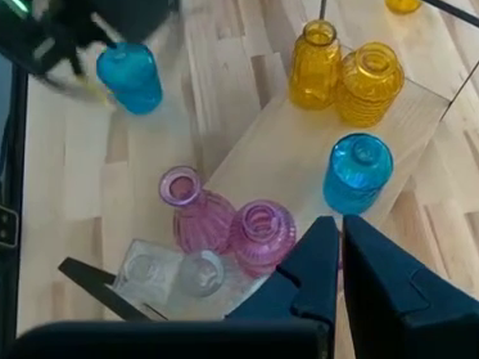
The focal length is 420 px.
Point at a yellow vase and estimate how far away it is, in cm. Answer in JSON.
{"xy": [315, 62], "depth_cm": 46.1}
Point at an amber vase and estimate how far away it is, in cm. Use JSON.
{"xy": [370, 88], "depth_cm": 44.9}
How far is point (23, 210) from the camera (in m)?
0.511
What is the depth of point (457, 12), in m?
0.423
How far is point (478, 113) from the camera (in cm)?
59.1
